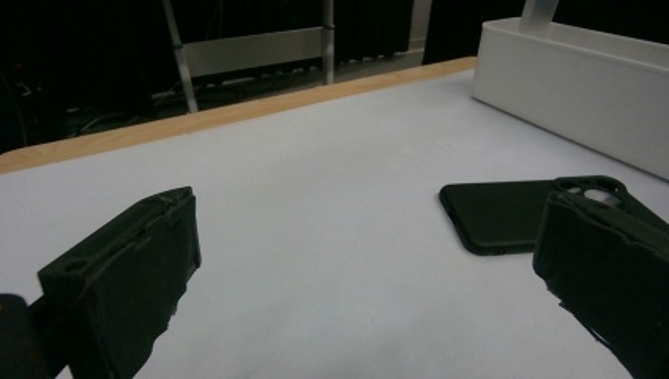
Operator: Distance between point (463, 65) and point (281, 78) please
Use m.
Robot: about 1.778m
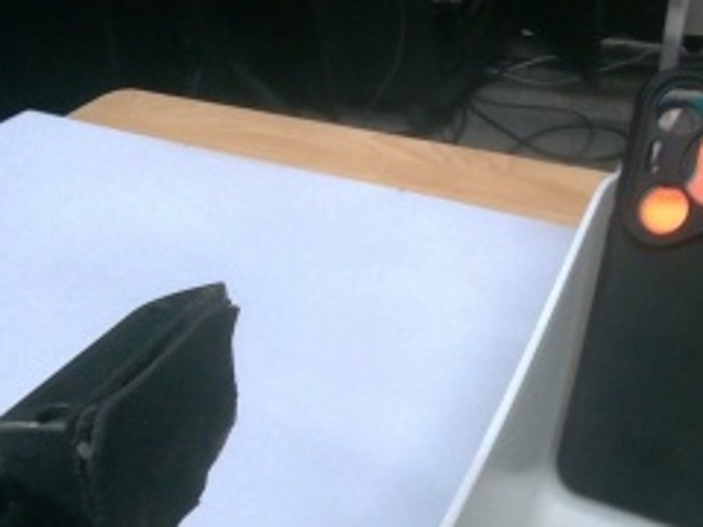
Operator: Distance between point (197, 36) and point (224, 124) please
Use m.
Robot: about 1.062m
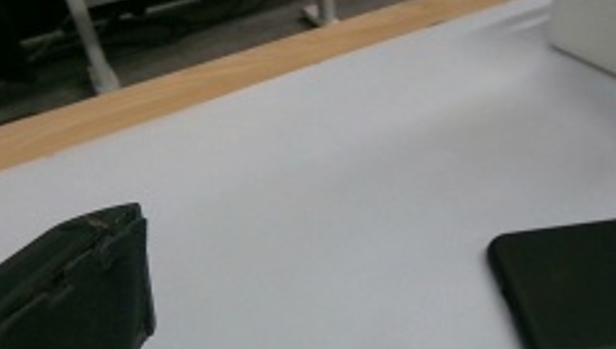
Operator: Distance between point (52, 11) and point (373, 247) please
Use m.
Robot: about 1.913m
